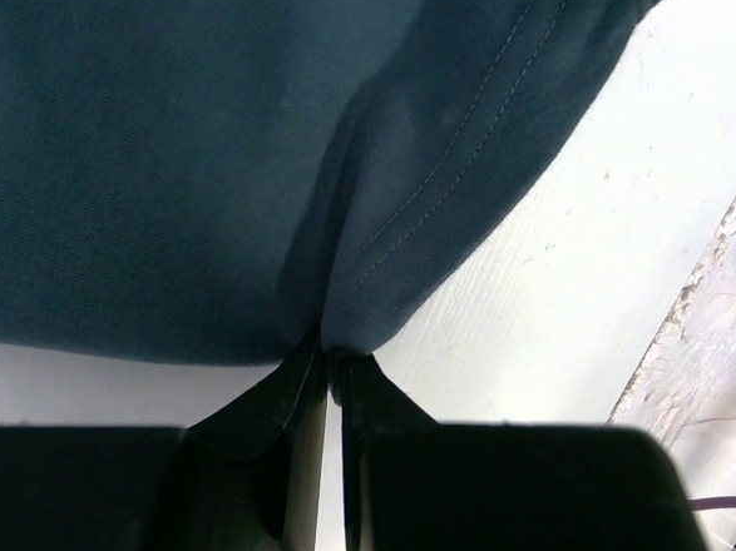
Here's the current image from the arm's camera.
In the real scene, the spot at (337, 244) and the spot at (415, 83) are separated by 2.0 in, point to point.
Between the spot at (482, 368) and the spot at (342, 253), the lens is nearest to the spot at (342, 253).
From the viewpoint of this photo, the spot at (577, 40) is 6.1 in away.
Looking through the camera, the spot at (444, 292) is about 6.7 in away.
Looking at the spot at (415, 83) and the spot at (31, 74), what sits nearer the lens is the spot at (31, 74).
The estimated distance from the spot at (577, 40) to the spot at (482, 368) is 4.8 in.
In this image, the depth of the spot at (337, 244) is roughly 5.7 in.
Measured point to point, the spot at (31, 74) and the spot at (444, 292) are 5.1 in apart.
